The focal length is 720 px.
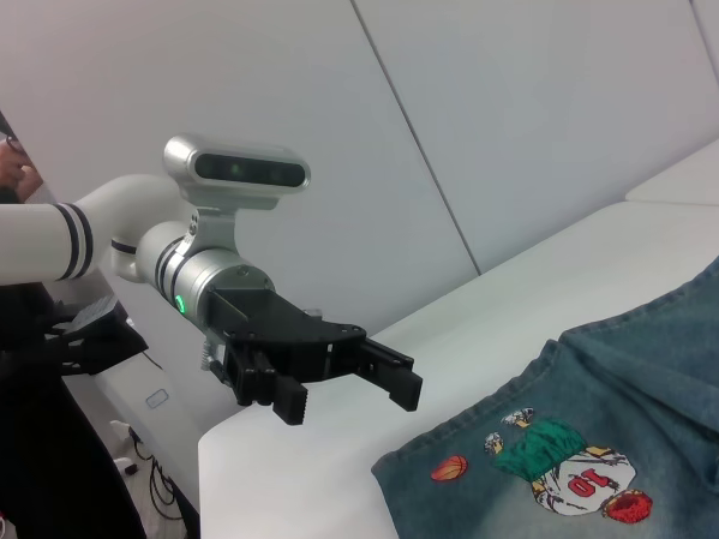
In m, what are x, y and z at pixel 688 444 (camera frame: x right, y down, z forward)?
(0.186, 0.099, 0.411)

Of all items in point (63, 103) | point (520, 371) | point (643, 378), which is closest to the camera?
point (643, 378)

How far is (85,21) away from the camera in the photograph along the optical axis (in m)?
0.778

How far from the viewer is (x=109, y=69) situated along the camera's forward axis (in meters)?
0.791

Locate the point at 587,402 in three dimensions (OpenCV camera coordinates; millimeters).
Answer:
(162, 95, 516)

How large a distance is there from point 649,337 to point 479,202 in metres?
0.384

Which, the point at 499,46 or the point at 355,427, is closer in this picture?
the point at 355,427

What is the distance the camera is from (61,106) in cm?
78.9

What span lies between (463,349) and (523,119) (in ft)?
1.107

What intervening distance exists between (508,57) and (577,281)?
30.6cm

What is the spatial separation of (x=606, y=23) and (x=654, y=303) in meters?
0.448

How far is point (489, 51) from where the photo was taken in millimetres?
875

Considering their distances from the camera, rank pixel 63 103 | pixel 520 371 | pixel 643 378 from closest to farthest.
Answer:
pixel 643 378
pixel 520 371
pixel 63 103

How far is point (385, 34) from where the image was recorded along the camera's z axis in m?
0.845

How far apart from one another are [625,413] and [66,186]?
0.621 metres

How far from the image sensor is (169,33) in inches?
31.34

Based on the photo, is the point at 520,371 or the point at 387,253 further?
the point at 387,253

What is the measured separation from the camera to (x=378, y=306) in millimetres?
907

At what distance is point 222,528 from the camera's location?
24.45 inches

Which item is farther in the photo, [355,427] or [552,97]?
[552,97]

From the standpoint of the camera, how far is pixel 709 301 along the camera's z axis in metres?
0.566

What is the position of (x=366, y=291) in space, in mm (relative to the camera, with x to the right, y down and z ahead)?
(9, 27, 900)

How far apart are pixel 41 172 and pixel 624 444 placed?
0.650 metres
